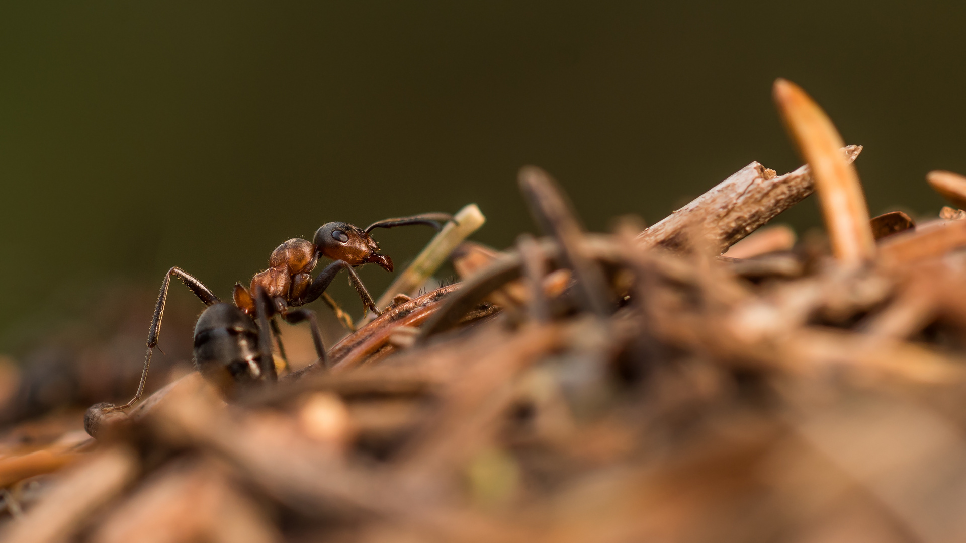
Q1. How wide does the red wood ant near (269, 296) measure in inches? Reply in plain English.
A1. Something like 0.1 inches.

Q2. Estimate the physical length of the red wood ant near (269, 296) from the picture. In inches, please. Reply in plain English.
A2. Somewhere around 0.4 inches.

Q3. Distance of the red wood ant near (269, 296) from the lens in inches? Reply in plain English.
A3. Roughly 1.0 inches from the viewpoint.

